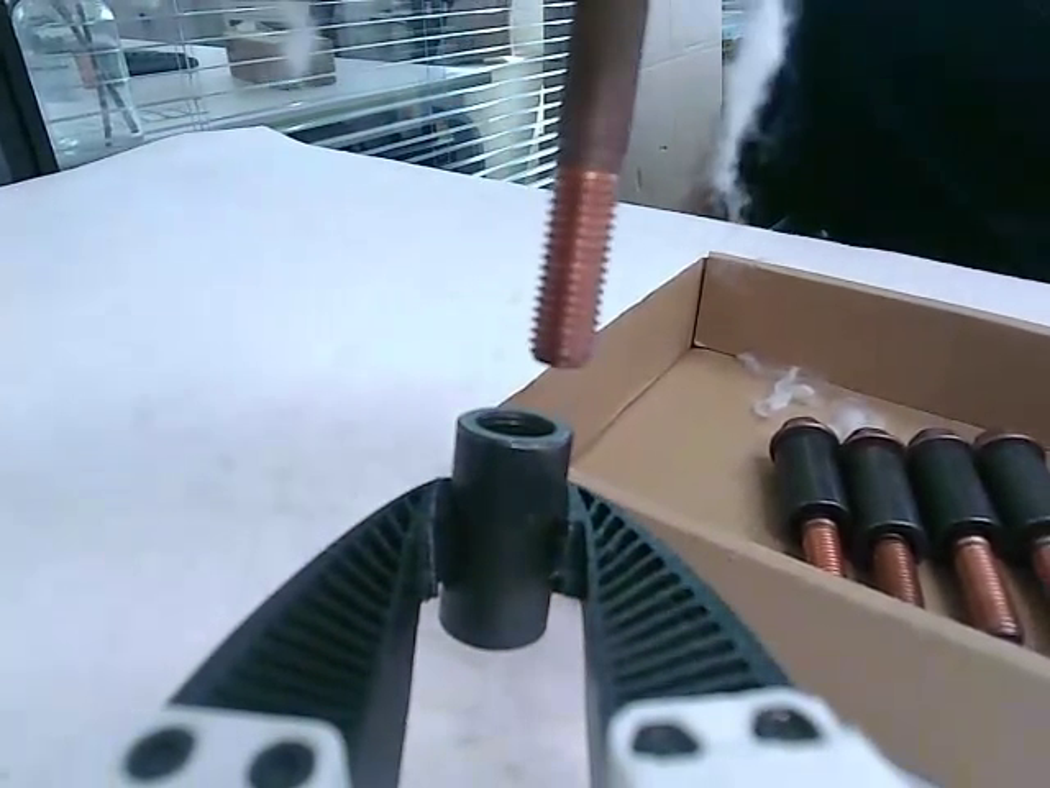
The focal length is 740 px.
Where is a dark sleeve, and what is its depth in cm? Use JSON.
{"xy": [501, 526], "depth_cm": 11.9}
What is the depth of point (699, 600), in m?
0.10
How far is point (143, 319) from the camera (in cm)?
34.9
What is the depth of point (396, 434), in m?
0.27
